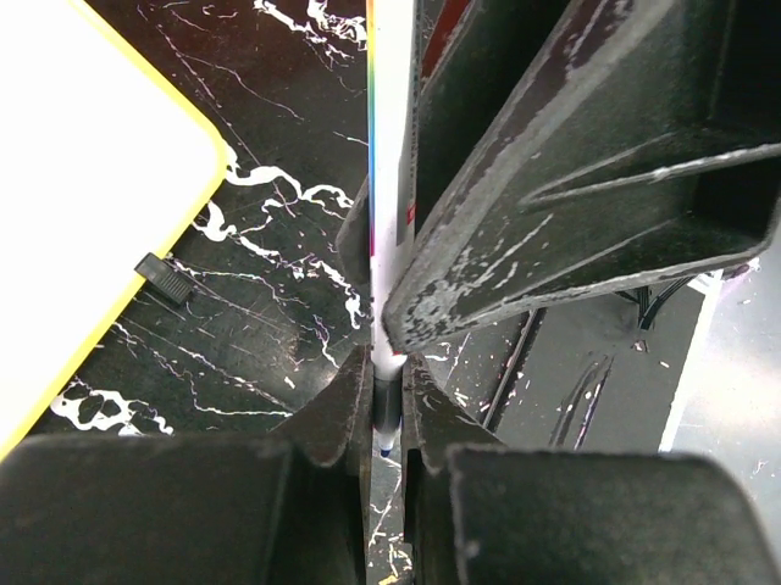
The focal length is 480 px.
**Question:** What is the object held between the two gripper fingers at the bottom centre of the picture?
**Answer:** It is a marker or pen with its tip pointing downwards.

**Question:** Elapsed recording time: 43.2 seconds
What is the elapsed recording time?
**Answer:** 43.2 seconds

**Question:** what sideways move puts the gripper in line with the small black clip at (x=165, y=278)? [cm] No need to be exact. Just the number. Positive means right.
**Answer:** -12

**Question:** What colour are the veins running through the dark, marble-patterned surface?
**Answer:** Mostly white

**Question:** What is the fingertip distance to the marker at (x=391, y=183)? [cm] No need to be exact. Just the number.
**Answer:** 7

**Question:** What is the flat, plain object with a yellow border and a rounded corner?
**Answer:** It appears to be a board, such as a whiteboard.

